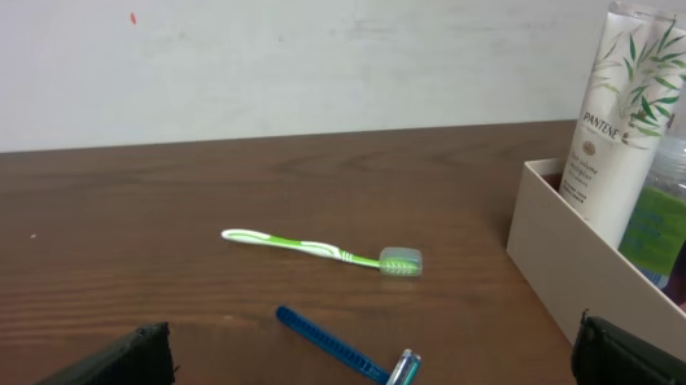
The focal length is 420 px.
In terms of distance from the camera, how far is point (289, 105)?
59.4 cm

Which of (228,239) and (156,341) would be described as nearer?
(156,341)

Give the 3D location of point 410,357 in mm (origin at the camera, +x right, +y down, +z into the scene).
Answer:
(43, 105, 267)

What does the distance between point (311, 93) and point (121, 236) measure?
0.985 feet

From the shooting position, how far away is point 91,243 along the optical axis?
0.412 meters

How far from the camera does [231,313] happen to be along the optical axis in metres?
0.328

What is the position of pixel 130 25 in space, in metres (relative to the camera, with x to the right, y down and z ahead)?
(-0.259, -0.204, 0.524)

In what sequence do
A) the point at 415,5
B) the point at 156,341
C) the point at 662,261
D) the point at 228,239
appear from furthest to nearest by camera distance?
1. the point at 415,5
2. the point at 228,239
3. the point at 662,261
4. the point at 156,341

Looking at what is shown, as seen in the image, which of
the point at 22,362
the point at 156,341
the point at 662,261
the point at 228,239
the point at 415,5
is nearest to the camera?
the point at 156,341

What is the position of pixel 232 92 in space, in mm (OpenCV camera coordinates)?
(-148, -135, 577)

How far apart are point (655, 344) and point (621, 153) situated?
0.355 ft

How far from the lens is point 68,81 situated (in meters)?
0.553

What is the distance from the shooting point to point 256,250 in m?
0.392

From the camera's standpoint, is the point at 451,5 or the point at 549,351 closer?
the point at 549,351

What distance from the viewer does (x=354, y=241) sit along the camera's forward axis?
398mm

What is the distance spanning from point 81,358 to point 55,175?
0.320 m

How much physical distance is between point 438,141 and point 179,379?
0.430 metres

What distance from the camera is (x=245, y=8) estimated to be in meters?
0.523

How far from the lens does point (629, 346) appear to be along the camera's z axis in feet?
0.244

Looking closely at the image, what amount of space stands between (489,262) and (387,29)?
338 millimetres

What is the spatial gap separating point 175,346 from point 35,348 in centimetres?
10.0

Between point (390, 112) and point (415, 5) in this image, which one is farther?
point (390, 112)

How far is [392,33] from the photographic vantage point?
1.809 feet
